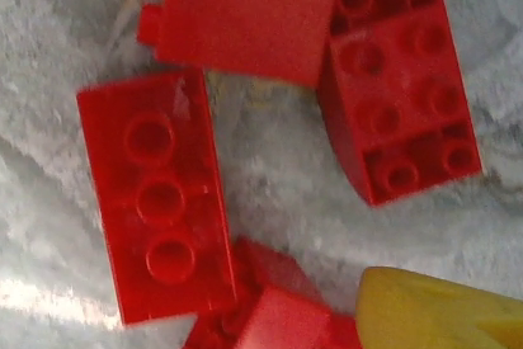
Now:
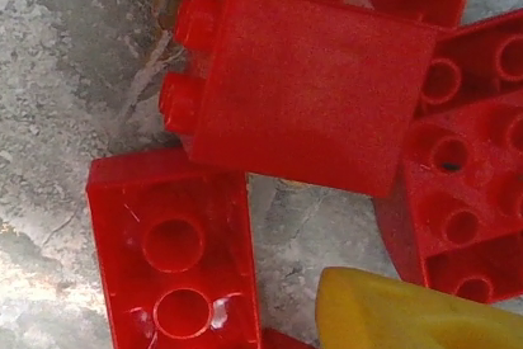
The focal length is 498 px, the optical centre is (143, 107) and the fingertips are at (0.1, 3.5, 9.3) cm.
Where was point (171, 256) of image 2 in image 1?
[149, 153]
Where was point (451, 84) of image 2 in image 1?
[367, 0]
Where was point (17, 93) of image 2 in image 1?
[20, 34]
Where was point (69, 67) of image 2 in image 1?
[62, 11]
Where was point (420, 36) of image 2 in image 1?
out of view
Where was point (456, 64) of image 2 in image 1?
out of view
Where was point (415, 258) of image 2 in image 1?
[355, 154]
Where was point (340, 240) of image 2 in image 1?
[298, 154]
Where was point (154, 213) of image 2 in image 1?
[133, 117]
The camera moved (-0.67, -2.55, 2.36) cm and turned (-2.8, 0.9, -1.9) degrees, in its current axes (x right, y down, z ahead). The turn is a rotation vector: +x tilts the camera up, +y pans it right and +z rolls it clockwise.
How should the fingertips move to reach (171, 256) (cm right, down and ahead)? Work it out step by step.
Same point in image 1: (149, 153)
Lens distortion: small
Corrected for the turn = (149, 153) rotated by (2.8, -0.9, 1.9) degrees = (140, 129)
Shift in y = 129 - 256 = -127 px
Pixels from centre = 129 - 107 = 22 px
Depth = (focal length · move down - pixels from centre · move ahead) / shift = (498 · (-2.55) - 22 · 2.36) / (-127) = (-1269.9 - 51.92) / (-127) = -1321.82 / (-127) = 10.4 cm
Right of the camera = (x - centre x) · depth / focal length = (171 - 143) · 10.4 / 498 = 0.6 cm
Down from the camera = (y - centre y) · depth / focal length = (256 - 107) · 10.4 / 498 = 3.1 cm
Offset = (right, down, depth) - fingertips = (0.6, 3.1, 10.4) - (0.1, 3.5, 9.3) = (0.5, -0.4, 1.1) cm
Between the fingers? maybe
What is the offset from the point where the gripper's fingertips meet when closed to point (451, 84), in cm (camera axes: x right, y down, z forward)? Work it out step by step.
Same point in image 1: (367, 0)
Lens distortion: small
Corrected for the turn = (367, 0) rotated by (2.8, -0.9, 1.9) degrees = (364, -17)
Shift in y = -17 - 84 = -101 px
Pixels from centre = -17 - 107 = -124 px
Depth = (focal length · move down - pixels from centre · move ahead) / shift = (498 · (-2.55) - (-124) · 2.36) / (-101) = (-1269.9 - (-292.64)) / (-101) = -977.26 / (-101) = 9.7 cm
Right of the camera = (x - centre x) · depth / focal length = (451 - 143) · 9.7 / 498 = 6.0 cm
Down from the camera = (y - centre y) · depth / focal length = (84 - 107) · 9.7 / 498 = -0.4 cm
Offset = (right, down, depth) - fingertips = (6.0, -0.4, 9.7) - (0.1, 3.5, 9.3) = (5.9, -3.9, 0.4) cm
Between the fingers? no
